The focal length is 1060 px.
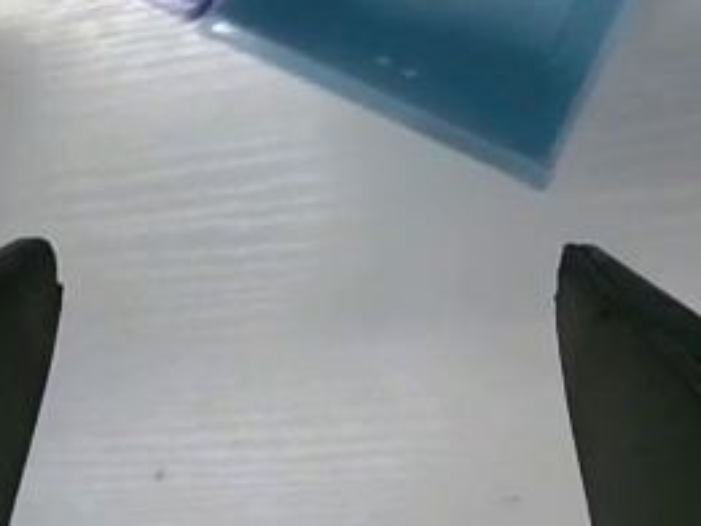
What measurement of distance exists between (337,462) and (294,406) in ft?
0.07

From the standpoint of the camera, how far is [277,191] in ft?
0.93

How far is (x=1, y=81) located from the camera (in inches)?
11.17

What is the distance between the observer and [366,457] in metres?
0.30

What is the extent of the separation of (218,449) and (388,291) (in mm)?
68

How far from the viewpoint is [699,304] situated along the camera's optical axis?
11.02 inches

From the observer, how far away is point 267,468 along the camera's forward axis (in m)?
0.31

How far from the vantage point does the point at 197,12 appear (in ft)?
0.65

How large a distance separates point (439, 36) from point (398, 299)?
0.236 feet

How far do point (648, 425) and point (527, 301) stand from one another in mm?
179

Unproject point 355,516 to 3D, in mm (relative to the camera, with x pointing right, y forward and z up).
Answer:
(1, 308, -71)

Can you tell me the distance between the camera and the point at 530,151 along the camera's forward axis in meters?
0.20

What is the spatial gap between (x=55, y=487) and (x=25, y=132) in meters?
0.10

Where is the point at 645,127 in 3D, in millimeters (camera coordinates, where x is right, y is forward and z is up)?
(76, 269, 35)

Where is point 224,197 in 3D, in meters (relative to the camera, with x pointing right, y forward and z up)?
(-0.034, 0.286, 0.018)

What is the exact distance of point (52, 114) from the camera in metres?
0.28

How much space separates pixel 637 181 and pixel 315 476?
121 millimetres

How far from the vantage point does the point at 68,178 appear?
289mm
